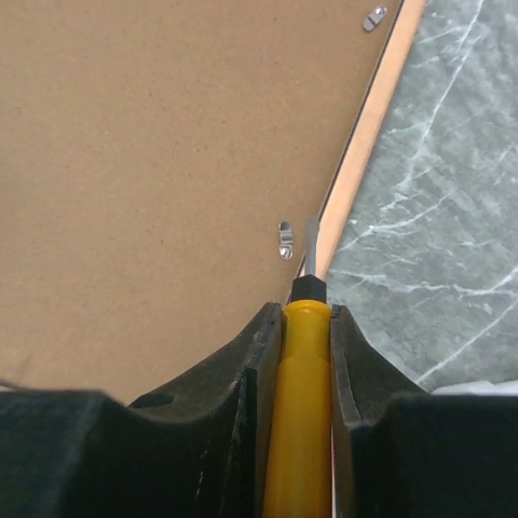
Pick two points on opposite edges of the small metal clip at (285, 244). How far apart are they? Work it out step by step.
Real span: about 2.3 cm
Opposite edges: (285, 221), (285, 259)
Apparent span = 259 - 221 = 38 px
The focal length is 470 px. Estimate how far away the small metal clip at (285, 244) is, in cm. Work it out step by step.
Distance from the camera = focal length * real span / apparent span = 470 * 2.3 / 38 = 28.4 cm
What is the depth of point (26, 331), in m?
0.24
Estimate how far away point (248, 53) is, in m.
0.29
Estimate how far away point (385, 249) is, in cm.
31.7
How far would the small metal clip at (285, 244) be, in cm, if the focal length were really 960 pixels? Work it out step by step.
Distance from the camera = focal length * real span / apparent span = 960 * 2.3 / 38 = 58.1 cm
